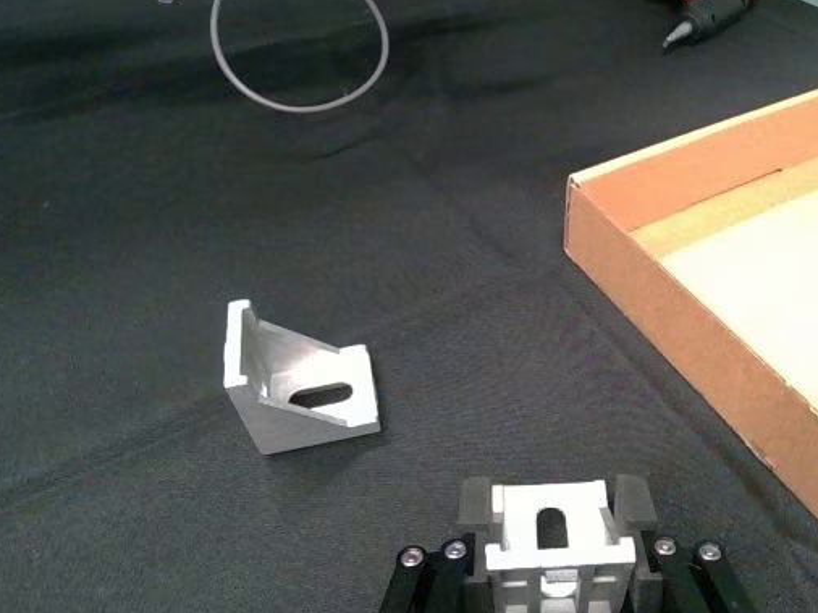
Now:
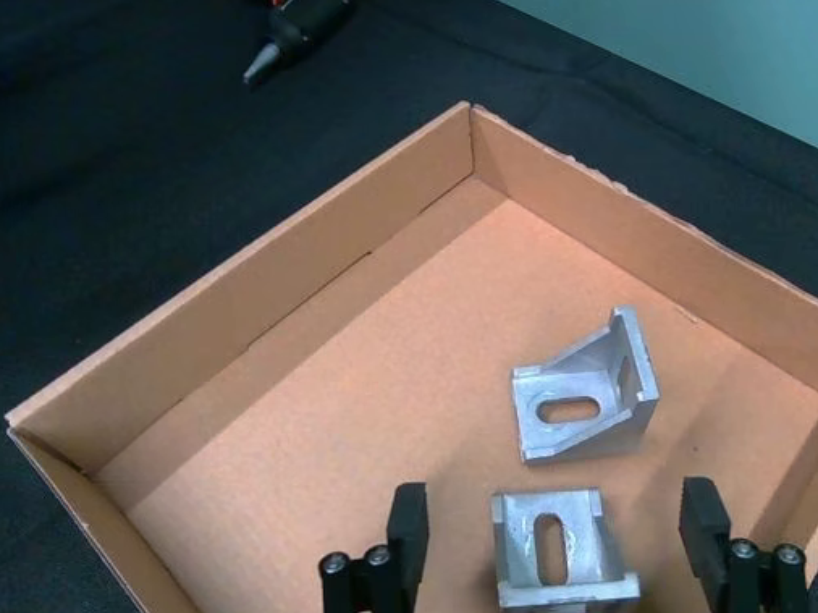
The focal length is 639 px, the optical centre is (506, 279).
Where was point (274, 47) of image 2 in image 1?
[688, 25]
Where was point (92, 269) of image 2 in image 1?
[557, 138]
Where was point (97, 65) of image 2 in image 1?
[539, 20]
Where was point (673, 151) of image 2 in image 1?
out of view
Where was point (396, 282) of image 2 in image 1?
[808, 193]
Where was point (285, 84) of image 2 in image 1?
[689, 55]
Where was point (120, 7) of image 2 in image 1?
out of view
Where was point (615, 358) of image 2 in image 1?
out of view
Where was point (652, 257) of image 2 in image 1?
out of view
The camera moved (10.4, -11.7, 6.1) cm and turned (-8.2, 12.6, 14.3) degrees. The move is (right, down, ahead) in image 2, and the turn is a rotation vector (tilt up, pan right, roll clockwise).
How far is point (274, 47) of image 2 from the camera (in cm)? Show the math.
In image 1: (688, 25)
Lens distortion: small
Without the rotation = (688, 25) rotated by (8.2, -12.6, -14.3) degrees = (470, -101)
Parallax in x = 470 − 274 = 196 px
Pixels from centre = 470 − 506 = -36 px
Depth = (focal length × move right − pixels from centre × move ahead) ÷ parallax = (639 × 10.4 − (-36) × 6.1) ÷ 196 = (6645.6 − (-219.6)) ÷ 196 = 6865.2 ÷ 196 = 35.0 cm
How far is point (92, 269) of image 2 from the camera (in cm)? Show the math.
In image 1: (557, 138)
Lens distortion: small
Without the rotation = (557, 138) rotated by (8.2, -12.6, -14.3) degrees = (365, 46)
Parallax in x = 365 − 92 = 273 px
Pixels from centre = 365 − 506 = -141 px
Depth = (focal length × move right − pixels from centre × move ahead) ÷ parallax = (639 × 10.4 − (-141) × 6.1) ÷ 273 = (6645.6 − (-860.1)) ÷ 273 = 7505.7 ÷ 273 = 27.5 cm
